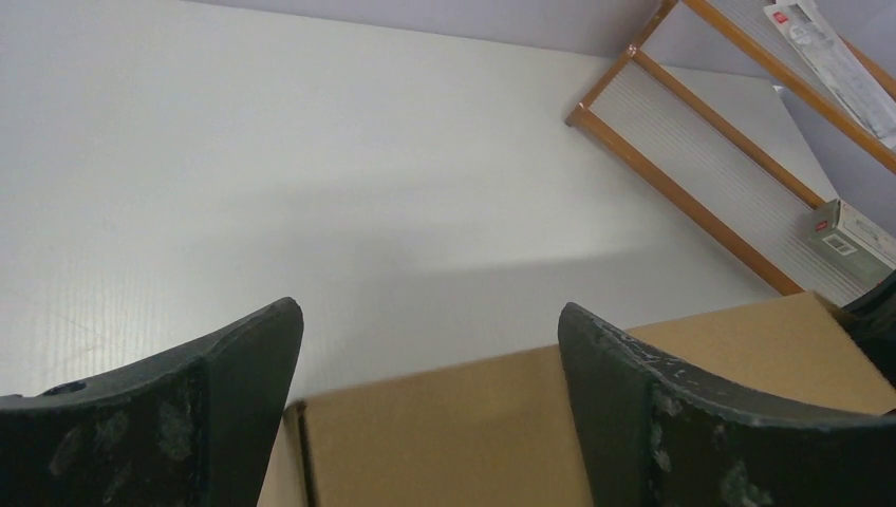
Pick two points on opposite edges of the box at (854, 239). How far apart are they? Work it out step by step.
Real size ≈ 5.9 cm
Edge pixels: (837, 263), (869, 220)
Apparent size = √((869 - 837)² + (263 - 220)²) = 54 px
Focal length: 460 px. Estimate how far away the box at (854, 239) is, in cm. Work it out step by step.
Distance from the camera = focal length × real size / apparent size = 460 × 5.9 / 54 = 50.3 cm
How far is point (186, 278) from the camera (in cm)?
31.5
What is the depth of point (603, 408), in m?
0.106
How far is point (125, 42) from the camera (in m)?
0.376
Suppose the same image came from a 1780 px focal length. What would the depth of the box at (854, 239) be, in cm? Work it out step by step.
Distance from the camera = focal length × real size / apparent size = 1780 × 5.9 / 54 = 194.5 cm
